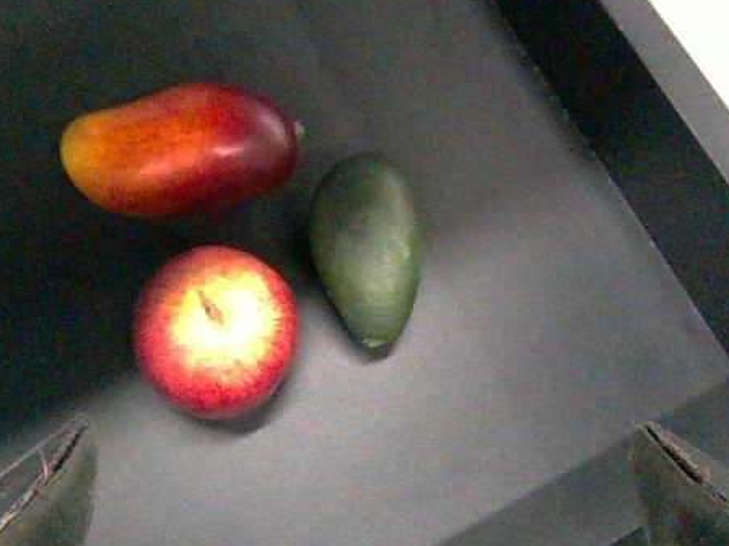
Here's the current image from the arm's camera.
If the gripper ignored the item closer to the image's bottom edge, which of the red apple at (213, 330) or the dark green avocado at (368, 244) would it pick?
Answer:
the dark green avocado
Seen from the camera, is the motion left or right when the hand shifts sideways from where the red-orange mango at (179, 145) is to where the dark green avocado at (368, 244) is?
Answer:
right
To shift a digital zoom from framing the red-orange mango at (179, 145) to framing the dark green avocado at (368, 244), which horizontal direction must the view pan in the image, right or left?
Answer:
right
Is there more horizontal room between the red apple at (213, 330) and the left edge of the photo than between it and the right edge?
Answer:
no
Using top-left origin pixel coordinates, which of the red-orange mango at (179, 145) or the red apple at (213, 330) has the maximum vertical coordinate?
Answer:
the red apple
